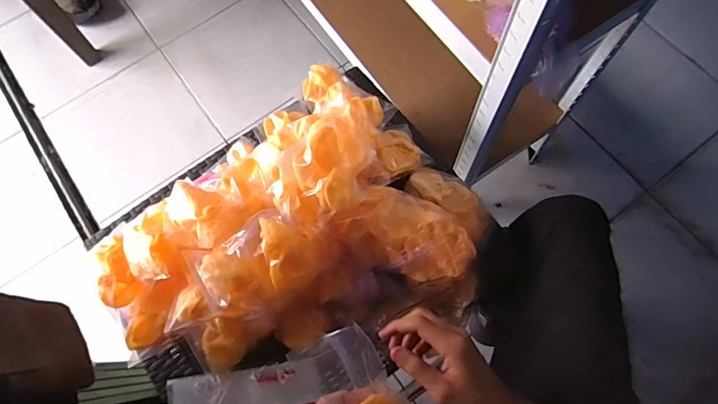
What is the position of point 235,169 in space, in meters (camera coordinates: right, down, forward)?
(-0.170, -0.044, 0.611)

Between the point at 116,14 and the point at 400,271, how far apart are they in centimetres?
132.1

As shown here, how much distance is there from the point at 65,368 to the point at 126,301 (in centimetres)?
10.8

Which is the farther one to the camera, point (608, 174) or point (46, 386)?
point (608, 174)

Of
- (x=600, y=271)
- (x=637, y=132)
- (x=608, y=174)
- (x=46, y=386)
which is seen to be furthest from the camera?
(x=637, y=132)

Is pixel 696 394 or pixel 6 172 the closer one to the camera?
pixel 696 394

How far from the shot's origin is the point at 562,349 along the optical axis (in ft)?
1.85

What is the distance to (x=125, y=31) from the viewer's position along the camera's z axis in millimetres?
1378

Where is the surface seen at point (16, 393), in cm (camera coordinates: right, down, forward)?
(-33.5, 18.7, 43.6)

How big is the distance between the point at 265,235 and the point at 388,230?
0.525 feet

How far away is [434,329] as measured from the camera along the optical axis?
0.43m

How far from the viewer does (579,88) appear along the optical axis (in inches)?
35.13

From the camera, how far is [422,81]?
1.02 metres

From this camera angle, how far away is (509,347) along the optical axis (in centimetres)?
62.1

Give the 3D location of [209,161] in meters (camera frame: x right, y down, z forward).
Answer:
(-0.247, -0.067, 0.738)

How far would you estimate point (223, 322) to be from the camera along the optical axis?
1.919 ft

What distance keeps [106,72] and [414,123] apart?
3.104ft

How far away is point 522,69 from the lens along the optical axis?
1.823 ft

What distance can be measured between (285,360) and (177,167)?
853mm

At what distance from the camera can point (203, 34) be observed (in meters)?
1.37

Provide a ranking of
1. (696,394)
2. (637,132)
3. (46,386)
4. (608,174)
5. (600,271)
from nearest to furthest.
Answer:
1. (46,386)
2. (600,271)
3. (696,394)
4. (608,174)
5. (637,132)

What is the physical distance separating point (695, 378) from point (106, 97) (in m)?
1.65

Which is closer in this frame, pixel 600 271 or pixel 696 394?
pixel 600 271
